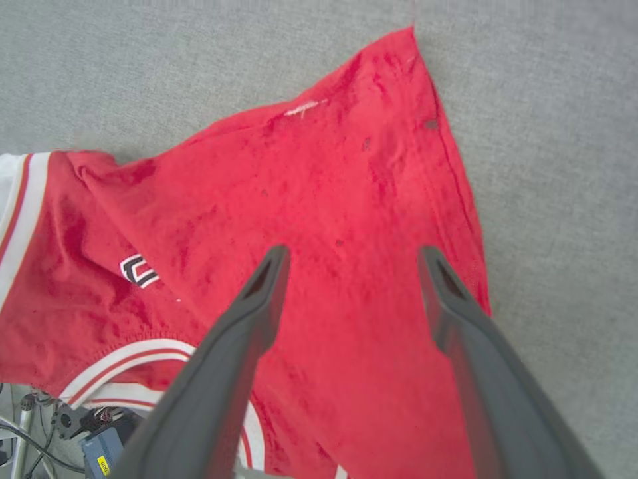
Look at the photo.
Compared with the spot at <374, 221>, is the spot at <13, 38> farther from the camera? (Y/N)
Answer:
Y
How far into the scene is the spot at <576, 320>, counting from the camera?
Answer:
Approximately 6.5 in.
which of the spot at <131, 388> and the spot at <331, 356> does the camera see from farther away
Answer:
The spot at <131, 388> is more distant.
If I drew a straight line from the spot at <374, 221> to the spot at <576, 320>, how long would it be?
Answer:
That's roughly 4.9 in.
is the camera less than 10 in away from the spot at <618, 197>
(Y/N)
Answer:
Y
